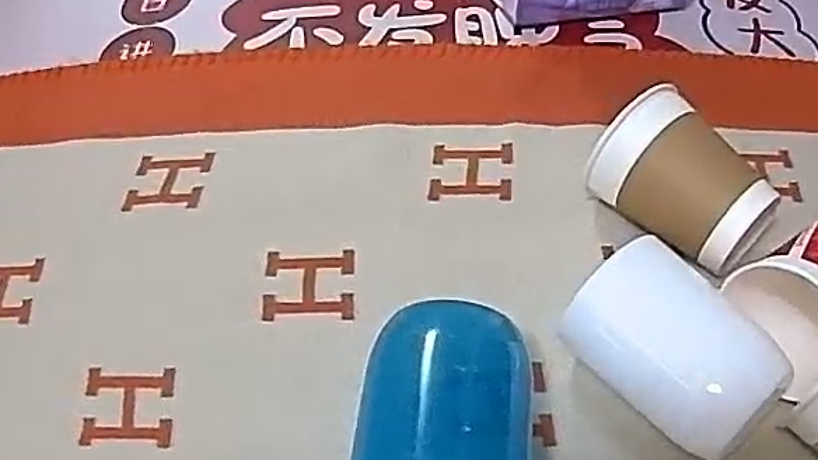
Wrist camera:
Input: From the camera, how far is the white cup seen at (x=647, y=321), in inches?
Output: It's 14.5 in away.
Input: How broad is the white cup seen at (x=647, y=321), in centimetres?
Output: Roughly 6.2 cm.
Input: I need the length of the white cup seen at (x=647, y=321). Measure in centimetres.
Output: Around 9.7 cm long.
